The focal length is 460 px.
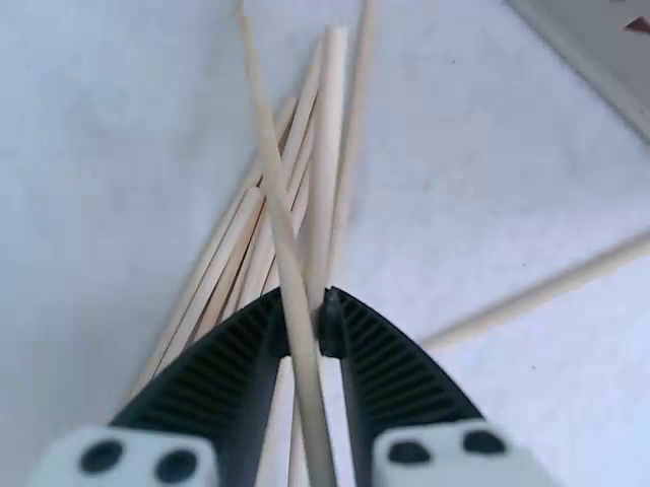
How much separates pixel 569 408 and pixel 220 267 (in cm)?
15.6

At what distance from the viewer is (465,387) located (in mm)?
191

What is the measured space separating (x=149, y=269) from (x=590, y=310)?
0.182 metres

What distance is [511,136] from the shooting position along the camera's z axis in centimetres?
18.3

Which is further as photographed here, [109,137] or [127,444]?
[109,137]

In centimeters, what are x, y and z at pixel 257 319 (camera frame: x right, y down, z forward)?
(-2.0, 1.9, 11.8)

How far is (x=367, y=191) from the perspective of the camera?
186mm

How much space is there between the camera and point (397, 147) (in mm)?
184

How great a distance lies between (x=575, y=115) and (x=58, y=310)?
0.738 feet

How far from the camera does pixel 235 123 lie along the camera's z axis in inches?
7.27

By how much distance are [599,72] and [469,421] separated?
15.6 centimetres

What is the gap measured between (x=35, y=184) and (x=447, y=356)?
0.184 metres

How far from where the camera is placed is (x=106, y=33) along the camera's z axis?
183mm

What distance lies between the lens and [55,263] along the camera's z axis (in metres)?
0.190

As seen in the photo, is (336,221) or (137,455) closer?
(137,455)

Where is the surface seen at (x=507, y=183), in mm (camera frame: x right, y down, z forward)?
(69, -24, 185)

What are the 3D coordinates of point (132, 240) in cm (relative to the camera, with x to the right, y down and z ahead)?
(-8.3, -0.1, 18.9)

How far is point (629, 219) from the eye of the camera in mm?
185

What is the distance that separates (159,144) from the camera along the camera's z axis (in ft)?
0.609

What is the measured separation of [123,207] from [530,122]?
168 mm

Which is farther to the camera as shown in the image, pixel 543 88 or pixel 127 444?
pixel 543 88
